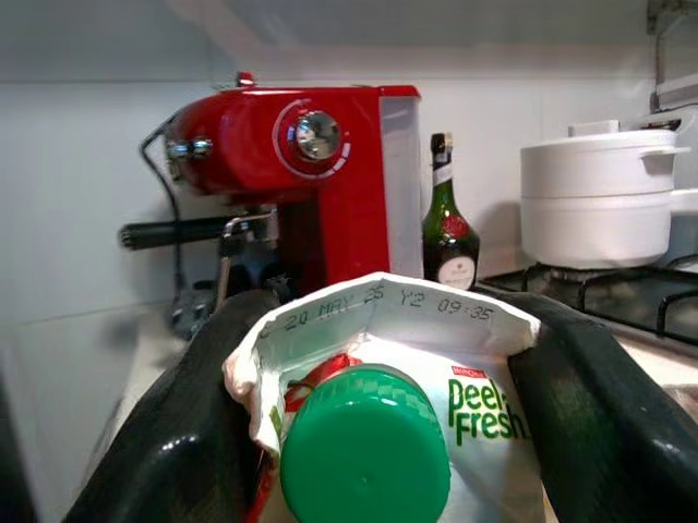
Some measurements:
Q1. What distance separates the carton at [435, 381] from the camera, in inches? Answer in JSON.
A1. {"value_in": 3.2}

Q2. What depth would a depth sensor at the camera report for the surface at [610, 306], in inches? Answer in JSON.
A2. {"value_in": 20.1}

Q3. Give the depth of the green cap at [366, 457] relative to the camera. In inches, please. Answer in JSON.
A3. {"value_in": 2.5}

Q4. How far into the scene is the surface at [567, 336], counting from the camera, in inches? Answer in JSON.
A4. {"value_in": 2.9}

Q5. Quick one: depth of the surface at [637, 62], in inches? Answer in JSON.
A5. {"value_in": 34.1}

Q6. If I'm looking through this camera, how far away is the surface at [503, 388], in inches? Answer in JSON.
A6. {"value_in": 3.2}

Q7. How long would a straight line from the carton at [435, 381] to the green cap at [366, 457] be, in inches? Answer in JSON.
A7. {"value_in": 0.9}

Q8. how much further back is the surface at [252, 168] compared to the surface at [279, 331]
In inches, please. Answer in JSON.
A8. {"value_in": 12.5}

